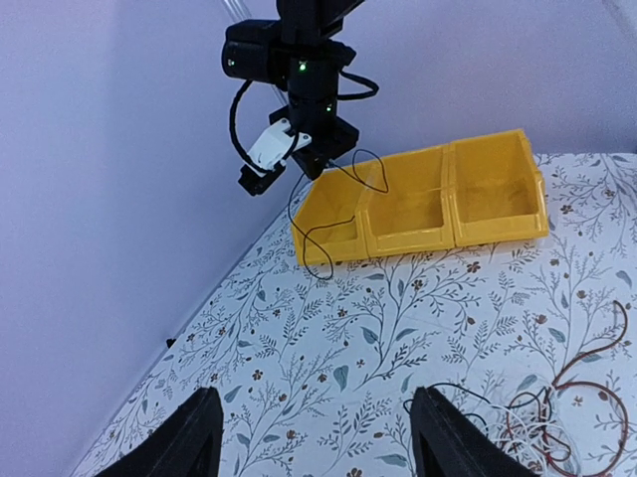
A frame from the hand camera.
Prompt: Along the approach vector, what's the offset from the TCP to the yellow bin at (498, 234) (centimetres)? Answer in a sentence.
Response: Moving straight along its axis, the tool tip reaches the level of the yellow bin at (498, 234) after 27.0 centimetres.

Prompt: Give me the side offset to the yellow bin at (498, 234), measured from the fingertips. Give it in centimetres. Answer in a sentence.
Response: Seen from the wrist camera, the yellow bin at (498, 234) is offset from the fingertips by 21.7 centimetres right.

